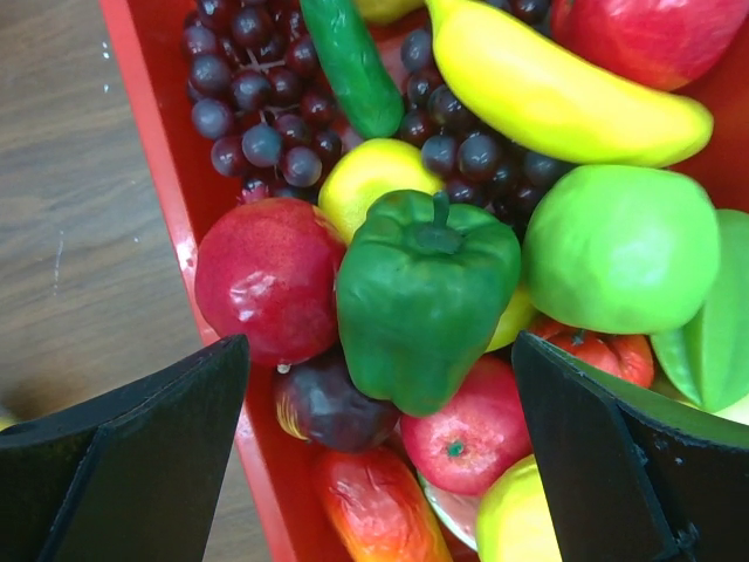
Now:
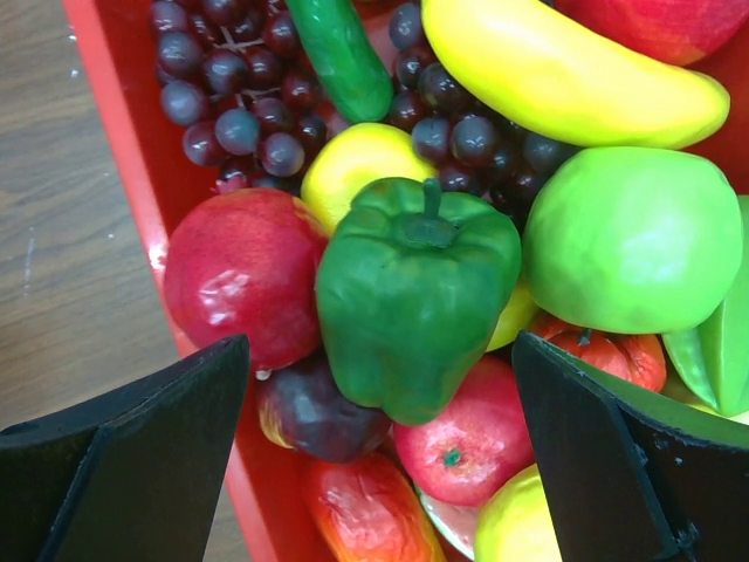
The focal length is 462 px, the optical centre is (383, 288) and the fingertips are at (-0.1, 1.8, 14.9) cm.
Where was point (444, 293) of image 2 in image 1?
[452, 294]
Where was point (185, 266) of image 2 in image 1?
[217, 267]
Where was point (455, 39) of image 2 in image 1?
[463, 67]
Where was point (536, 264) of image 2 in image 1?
[535, 269]
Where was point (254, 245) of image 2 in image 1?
[279, 249]
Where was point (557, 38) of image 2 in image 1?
[553, 68]
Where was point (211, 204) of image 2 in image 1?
[239, 212]
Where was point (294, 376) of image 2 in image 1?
[310, 371]
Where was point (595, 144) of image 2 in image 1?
[588, 162]
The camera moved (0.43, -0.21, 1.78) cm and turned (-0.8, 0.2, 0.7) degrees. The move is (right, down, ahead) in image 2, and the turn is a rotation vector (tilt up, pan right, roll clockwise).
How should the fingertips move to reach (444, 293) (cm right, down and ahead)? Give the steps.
In image 1: (452, 294)
Lens distortion: small
Corrected for the turn = (452, 294) rotated by (0.8, -0.2, -0.7) degrees = (450, 287)
Disparity in x = 450 − 444 = 6 px, too small to triangulate
Depth ≈ 14.3 cm
Right of the camera = (x − centre x) × depth / focal length = (444 − 383) × 14.3 / 462 = 1.9 cm
Down from the camera = (y − centre y) × depth / focal length = (293 − 288) × 14.3 / 462 = 0.2 cm
Offset = (right, down, depth) − fingertips = (1.9, 0.2, 14.3) − (-0.1, 1.8, 14.9) = (2.0, -1.6, -0.6) cm
Between the fingers? maybe
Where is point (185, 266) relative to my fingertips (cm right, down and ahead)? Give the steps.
In image 1: (217, 267)
Lens distortion: small
Corrected for the turn = (217, 267) rotated by (0.8, -0.2, -0.7) degrees = (215, 263)
Disparity in x = 215 − 185 = 30 px
Pixels from centre = 215 − 383 = -168 px
Depth = (focal length × move right − pixels from centre × move ahead) / disparity = (462 × 0.43 − (-168) × 1.78) / 30 = (198.66 − (-299.04)) / 30 = 497.7 / 30 = 16.6 cm
Right of the camera = (x − centre x) × depth / focal length = (185 − 383) × 16.6 / 462 = -7.1 cm
Down from the camera = (y − centre y) × depth / focal length = (266 − 288) × 16.6 / 462 = -0.8 cm
Offset = (right, down, depth) − fingertips = (-7.1, -0.8, 16.6) − (-0.1, 1.8, 14.9) = (-7.0, -2.6, 1.7) cm
Between the fingers? no
